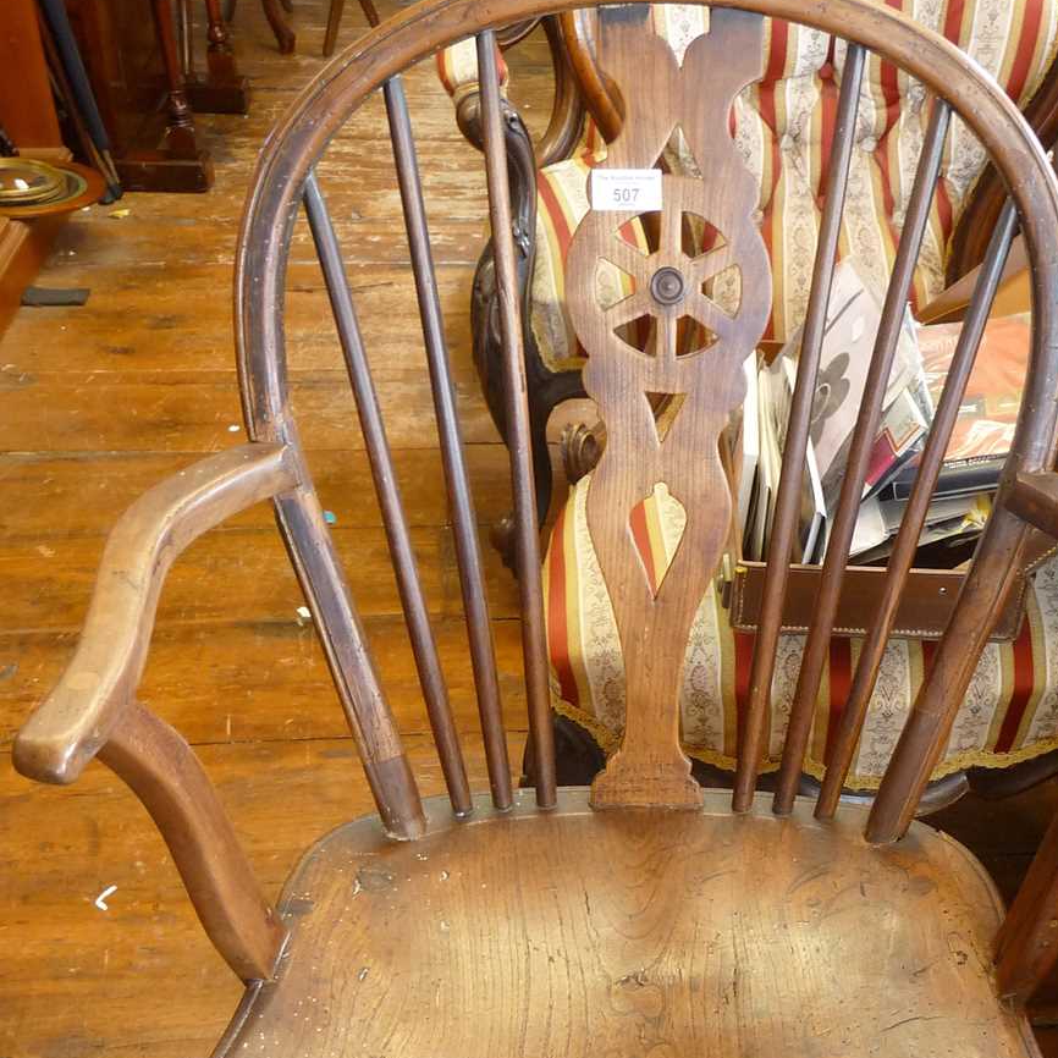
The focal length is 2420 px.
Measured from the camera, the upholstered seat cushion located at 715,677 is 6.0 ft away.
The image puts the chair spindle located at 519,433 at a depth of 5.0 ft.
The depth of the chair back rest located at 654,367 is 5.0 ft.
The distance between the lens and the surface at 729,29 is 4.8 ft.
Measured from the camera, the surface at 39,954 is 6.8 ft away.
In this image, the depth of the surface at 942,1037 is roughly 4.8 ft.
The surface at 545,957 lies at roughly 4.9 ft from the camera.
